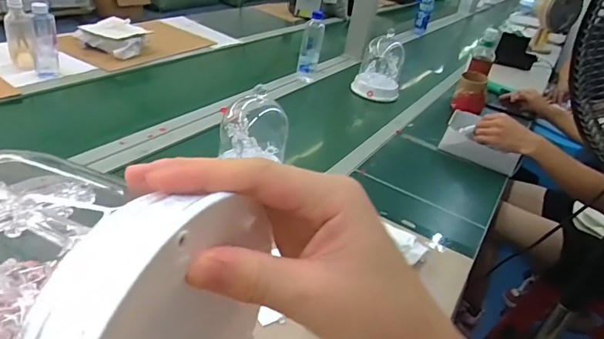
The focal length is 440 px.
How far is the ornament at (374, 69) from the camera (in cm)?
141.3
